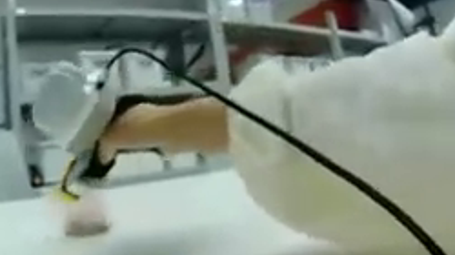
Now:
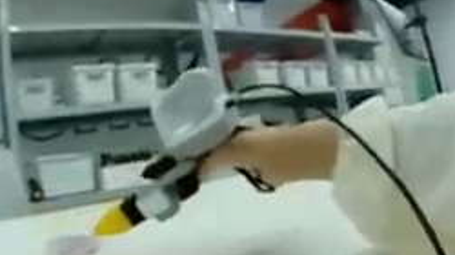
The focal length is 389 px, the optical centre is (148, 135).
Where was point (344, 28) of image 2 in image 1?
[351, 26]
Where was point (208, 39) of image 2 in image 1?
[215, 30]
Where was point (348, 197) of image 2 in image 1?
moved
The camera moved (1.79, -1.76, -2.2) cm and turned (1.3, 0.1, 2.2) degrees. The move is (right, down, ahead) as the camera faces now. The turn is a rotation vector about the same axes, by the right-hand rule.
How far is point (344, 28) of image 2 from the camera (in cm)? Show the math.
Match in image 1: (351, 26)
Lens distortion: too large to triangulate
Depth by eye ≈ 477.8 cm
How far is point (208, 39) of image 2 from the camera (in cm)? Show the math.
Match in image 1: (215, 30)
Lens distortion: small
Corrected for the turn = (215, 30) rotated by (-1.3, -0.1, -2.2) degrees = (210, 37)
Parallax in x = 210 − 208 = 2 px, too small to triangulate
Depth by eye ≈ 297.9 cm
